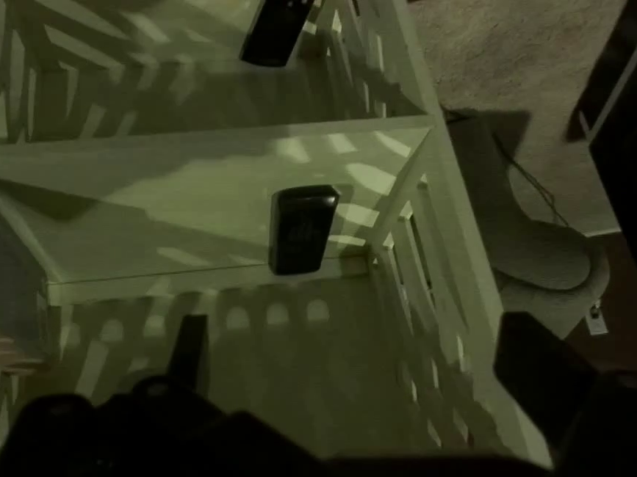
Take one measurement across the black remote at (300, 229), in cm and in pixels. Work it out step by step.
Real size ≈ 5.7 cm
Opposite edges: (270, 228), (330, 231)
Size in the image = sqrt((330 - 270)^2 + (231 - 228)^2) = 60 px
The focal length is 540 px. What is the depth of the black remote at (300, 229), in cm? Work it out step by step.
Depth = focal length * real size / size in the image = 540 * 5.7 / 60 = 51.3 cm
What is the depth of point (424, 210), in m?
0.435
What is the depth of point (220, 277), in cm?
59.0
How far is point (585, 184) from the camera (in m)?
2.120
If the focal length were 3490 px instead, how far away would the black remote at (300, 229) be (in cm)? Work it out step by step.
Depth = focal length * real size / size in the image = 3490 * 5.7 / 60 = 331.6 cm
